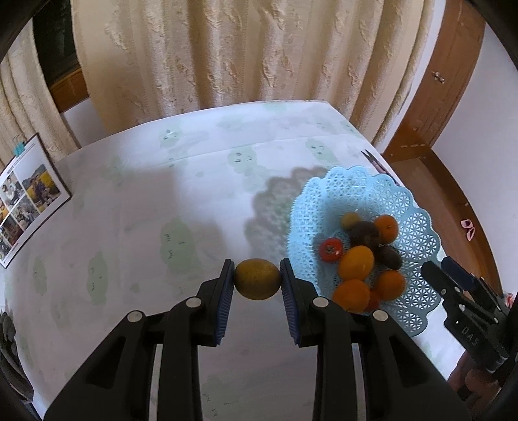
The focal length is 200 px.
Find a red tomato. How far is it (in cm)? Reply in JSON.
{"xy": [331, 249], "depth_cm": 20.1}
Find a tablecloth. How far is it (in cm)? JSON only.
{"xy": [145, 210], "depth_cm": 24.1}
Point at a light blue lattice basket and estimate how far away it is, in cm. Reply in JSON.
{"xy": [418, 223], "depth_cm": 20.9}
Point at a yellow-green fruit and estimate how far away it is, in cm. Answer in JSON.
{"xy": [257, 279], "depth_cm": 10.9}
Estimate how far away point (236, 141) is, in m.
0.319
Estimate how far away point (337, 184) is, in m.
0.235
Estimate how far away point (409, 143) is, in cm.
129.9
